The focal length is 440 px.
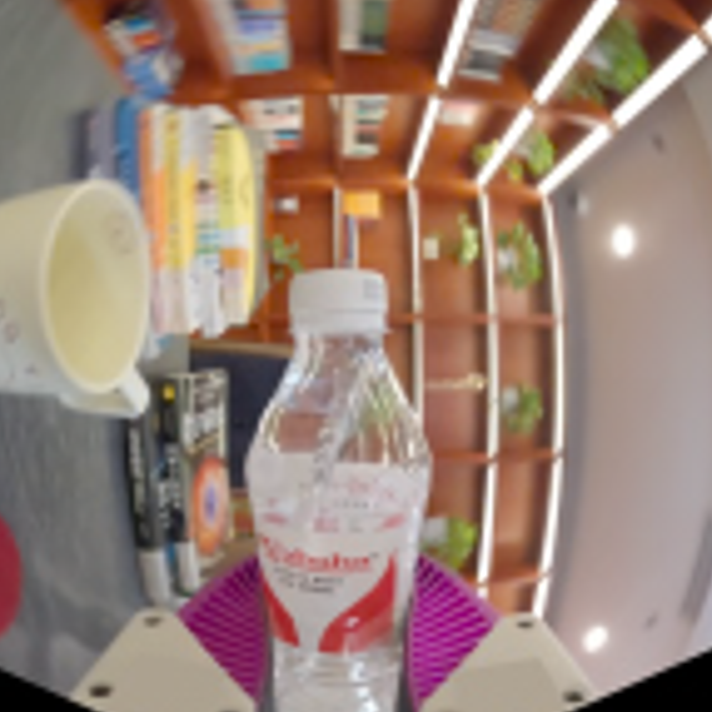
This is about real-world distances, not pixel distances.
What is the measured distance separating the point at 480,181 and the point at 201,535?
2465 mm

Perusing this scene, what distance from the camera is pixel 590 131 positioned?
1804mm

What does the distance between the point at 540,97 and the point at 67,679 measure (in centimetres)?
210.1

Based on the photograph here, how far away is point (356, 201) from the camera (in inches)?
95.81

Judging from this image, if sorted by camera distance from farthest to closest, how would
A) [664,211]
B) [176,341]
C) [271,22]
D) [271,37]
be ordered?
[664,211] > [271,37] > [271,22] > [176,341]

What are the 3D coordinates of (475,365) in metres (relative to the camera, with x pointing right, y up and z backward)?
(0.710, -0.053, -2.524)

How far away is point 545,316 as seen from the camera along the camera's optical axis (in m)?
2.447

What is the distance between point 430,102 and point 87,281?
189.7 cm

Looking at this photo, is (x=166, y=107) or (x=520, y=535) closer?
(x=166, y=107)

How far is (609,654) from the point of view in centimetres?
165.9

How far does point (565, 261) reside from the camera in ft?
7.987

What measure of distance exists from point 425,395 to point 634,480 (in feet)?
4.252

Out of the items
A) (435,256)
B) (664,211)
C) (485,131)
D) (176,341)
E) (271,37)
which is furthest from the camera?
(435,256)

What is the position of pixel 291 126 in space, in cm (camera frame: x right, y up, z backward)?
(-31.5, 117.0, -198.3)

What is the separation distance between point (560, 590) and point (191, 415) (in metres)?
2.910

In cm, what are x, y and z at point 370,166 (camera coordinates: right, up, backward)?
(9.8, 112.6, -242.1)

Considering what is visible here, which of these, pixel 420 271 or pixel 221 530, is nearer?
pixel 221 530

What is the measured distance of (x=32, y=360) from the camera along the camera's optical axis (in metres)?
0.120

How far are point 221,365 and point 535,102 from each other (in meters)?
1.648

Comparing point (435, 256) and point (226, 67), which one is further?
point (435, 256)

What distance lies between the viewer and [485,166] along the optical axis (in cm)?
214.2

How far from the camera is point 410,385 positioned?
2498 mm

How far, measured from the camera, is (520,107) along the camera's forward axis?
155.0cm
